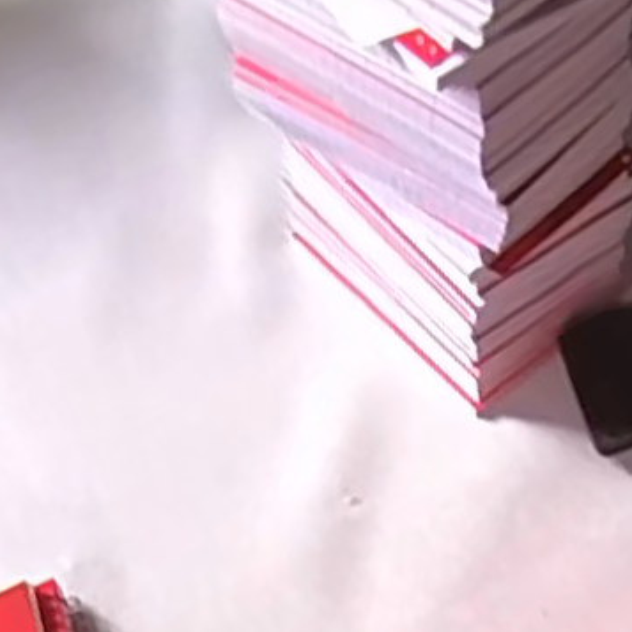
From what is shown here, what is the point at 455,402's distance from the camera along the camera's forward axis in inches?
18.98

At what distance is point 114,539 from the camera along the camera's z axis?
0.472m

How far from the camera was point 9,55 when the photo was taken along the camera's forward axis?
653 mm

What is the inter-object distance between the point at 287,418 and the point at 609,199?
0.163 meters

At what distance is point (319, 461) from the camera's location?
0.477 metres

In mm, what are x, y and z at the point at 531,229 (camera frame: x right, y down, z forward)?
(76, -31, 402)

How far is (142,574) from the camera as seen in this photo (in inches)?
18.14

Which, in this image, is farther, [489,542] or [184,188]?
[184,188]

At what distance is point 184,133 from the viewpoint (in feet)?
1.962

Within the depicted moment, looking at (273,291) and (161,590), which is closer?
(161,590)

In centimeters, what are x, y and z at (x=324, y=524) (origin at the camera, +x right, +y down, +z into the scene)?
(0.4, 8.1, 46.1)

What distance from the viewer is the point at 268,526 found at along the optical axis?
18.32 inches

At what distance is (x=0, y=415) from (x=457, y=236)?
228 mm

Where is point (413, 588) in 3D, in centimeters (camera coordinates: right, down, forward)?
(3.7, 10.1, 44.1)

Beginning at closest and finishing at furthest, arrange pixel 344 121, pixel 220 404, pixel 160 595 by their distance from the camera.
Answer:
1. pixel 344 121
2. pixel 160 595
3. pixel 220 404

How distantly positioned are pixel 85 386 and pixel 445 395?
0.521ft

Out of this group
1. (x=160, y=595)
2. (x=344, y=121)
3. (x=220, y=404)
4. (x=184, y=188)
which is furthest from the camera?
(x=184, y=188)

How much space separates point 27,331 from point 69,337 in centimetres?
2.1

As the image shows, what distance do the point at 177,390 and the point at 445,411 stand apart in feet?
0.386

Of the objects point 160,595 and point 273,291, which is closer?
point 160,595

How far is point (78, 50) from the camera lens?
0.647 metres

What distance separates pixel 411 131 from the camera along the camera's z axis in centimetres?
38.4

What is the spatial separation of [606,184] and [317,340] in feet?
0.497
